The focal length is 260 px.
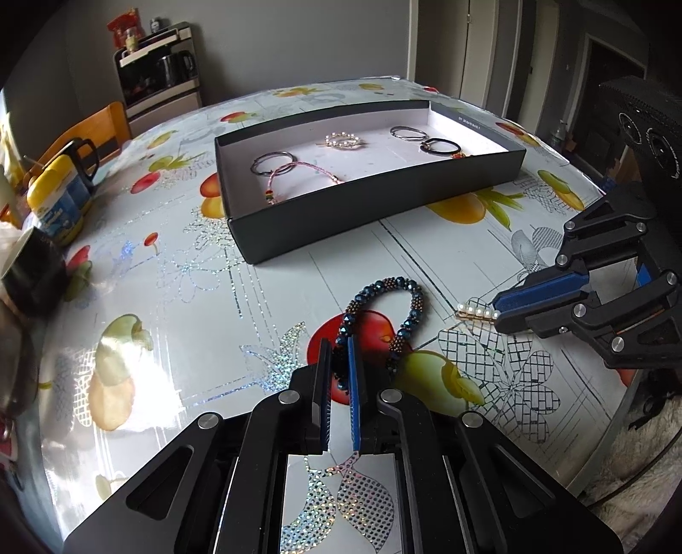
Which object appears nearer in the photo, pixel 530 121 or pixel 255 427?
pixel 255 427

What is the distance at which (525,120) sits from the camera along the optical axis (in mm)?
2155

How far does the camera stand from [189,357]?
0.129m

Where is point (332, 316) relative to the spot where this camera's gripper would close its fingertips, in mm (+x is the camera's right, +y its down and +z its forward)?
(-5, -16, 14)

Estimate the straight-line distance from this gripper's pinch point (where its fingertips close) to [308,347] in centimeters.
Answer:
1.7

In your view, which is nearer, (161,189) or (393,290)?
(393,290)

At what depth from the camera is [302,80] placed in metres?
1.141

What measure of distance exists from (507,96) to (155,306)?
2899 mm

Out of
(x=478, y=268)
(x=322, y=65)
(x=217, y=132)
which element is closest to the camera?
(x=478, y=268)

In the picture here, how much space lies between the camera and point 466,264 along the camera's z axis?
16.4cm

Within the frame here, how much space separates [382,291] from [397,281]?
11 millimetres

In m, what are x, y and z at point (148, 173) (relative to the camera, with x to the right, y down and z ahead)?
(-0.288, -0.162, 0.288)

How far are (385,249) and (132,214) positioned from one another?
281 millimetres

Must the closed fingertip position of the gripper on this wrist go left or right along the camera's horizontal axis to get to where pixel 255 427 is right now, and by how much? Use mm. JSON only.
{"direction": "left", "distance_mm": 24}

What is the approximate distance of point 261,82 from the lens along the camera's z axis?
105.8 centimetres

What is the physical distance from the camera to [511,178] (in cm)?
22.9

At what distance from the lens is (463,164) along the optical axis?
181mm

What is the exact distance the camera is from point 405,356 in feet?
0.421

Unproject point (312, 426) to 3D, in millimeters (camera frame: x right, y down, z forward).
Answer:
(-9, 44, 71)

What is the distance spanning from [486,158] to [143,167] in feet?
1.556

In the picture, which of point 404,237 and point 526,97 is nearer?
point 404,237

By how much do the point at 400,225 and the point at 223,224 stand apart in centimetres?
14.1

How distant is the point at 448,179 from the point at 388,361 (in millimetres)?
151

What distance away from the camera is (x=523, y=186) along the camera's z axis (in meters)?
0.231

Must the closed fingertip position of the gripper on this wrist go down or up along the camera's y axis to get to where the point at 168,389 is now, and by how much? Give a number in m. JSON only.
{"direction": "down", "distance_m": 0.026}

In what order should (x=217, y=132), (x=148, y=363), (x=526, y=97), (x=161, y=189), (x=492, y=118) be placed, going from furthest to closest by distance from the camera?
(x=526, y=97)
(x=492, y=118)
(x=217, y=132)
(x=161, y=189)
(x=148, y=363)

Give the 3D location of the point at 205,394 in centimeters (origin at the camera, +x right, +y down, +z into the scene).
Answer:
(-7.2, 6.0, 11.6)
